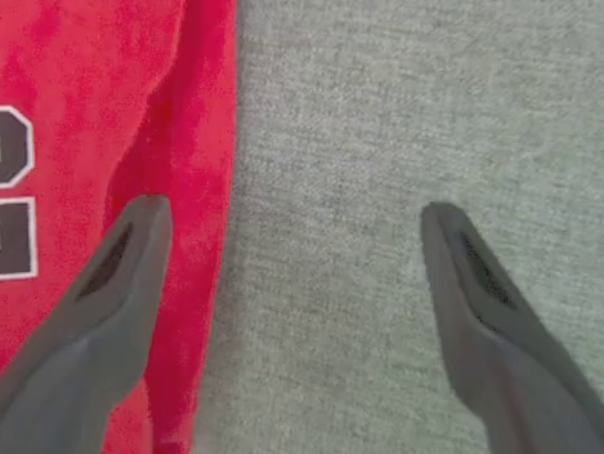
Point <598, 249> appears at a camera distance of 11.3 centimeters.
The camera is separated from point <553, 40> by 11.0 centimeters.
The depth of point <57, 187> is 12.7 centimeters.
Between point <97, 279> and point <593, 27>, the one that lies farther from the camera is point <593, 27>.
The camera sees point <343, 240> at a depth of 12.2 centimeters.
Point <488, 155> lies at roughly 11.5 centimeters from the camera.
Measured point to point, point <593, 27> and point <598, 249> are 3.8 centimeters apart.
